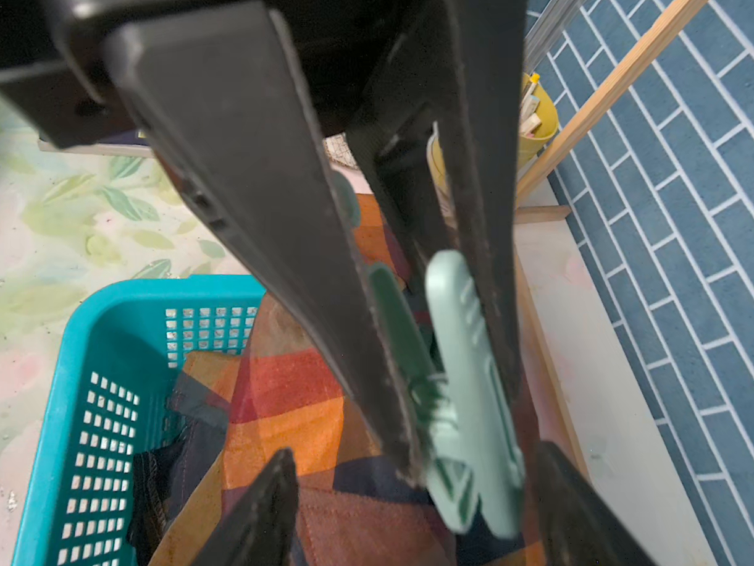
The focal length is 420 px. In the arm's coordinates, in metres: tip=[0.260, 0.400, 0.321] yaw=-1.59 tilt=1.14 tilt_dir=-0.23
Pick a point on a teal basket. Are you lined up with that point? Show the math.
Teal basket: at (134, 330)
Spot straight below the gripper: (244, 519)
Gap right in the image ≈ -0.102 m
Gap up in the image ≈ 0.095 m
Image right, in the arm's axes = (cos(yaw), sin(yaw)) = (cos(-1.59), sin(-1.59)) = (-0.019, -1.000)
Image up, in the arm's axes = (-sin(yaw), cos(yaw)) = (1.000, -0.019)
Move = gap right · image right + gap up · image up = -0.102 · (-0.019, -1.000) + 0.095 · (1.000, -0.019) = (0.097, 0.100) m
New position = tip + move = (0.260, 0.400) + (0.097, 0.100) = (0.357, 0.500) m
Length of the move = √(0.097² + 0.100²) = 0.139 m
Lined up (within 0.02 m)? 0.139 ≥ 0.02, so no
